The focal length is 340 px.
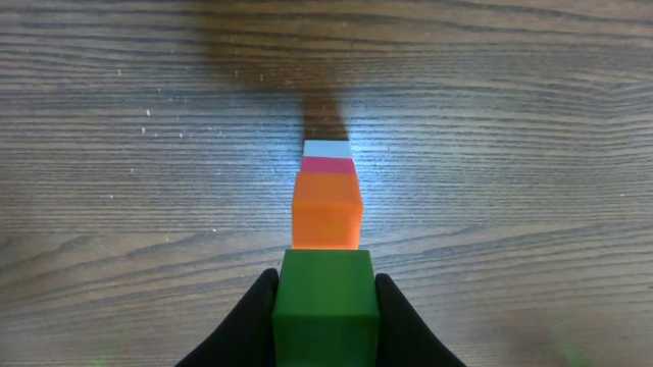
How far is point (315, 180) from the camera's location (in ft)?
0.456

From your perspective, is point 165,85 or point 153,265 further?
point 153,265

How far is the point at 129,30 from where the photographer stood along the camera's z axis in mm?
162

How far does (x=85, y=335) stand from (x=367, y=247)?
0.754 ft

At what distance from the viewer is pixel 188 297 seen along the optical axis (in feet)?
0.795

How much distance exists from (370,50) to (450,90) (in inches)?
1.92

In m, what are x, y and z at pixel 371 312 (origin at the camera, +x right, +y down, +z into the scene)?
(0.011, 0.030, 0.079)

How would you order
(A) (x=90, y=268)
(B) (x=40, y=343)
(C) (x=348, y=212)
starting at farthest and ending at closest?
(B) (x=40, y=343)
(A) (x=90, y=268)
(C) (x=348, y=212)

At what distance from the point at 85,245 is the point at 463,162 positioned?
0.813 feet

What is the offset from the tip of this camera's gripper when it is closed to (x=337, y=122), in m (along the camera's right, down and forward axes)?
(0.007, -0.066, 0.087)

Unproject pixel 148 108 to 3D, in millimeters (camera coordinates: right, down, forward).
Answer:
(-95, -43, 180)

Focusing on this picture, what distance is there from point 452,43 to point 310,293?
148 mm

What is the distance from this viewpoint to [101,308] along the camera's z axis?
0.245 m

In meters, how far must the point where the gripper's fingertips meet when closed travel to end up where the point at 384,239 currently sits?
0.130

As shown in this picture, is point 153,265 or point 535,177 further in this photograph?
point 153,265

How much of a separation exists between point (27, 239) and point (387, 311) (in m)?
0.251

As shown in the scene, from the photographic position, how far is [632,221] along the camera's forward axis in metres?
0.223

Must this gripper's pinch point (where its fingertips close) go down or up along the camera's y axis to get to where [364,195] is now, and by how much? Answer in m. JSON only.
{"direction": "up", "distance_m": 0.025}

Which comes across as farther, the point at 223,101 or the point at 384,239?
the point at 384,239

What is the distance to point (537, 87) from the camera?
180 millimetres

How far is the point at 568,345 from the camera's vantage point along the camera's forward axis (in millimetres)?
278

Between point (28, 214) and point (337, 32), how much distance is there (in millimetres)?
218

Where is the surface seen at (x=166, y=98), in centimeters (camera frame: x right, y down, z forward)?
(-8.5, -4.8, 17.8)

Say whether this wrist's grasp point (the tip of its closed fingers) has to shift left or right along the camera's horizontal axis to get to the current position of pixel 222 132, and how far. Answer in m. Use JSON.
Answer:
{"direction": "left", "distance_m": 0.057}

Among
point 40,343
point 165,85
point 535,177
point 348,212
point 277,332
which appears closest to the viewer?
point 277,332

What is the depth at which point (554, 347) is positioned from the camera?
0.915ft

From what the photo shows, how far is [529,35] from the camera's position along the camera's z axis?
0.168 m
